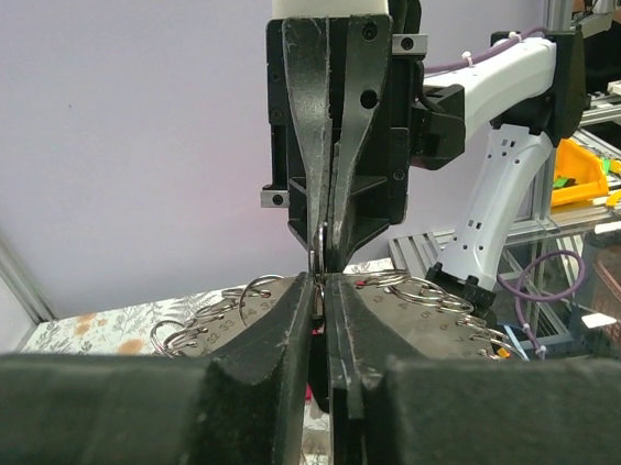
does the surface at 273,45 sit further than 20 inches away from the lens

No

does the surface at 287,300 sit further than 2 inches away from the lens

Yes

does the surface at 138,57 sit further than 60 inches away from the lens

No

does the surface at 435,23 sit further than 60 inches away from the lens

No

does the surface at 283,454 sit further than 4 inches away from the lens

No

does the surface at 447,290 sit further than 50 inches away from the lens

No

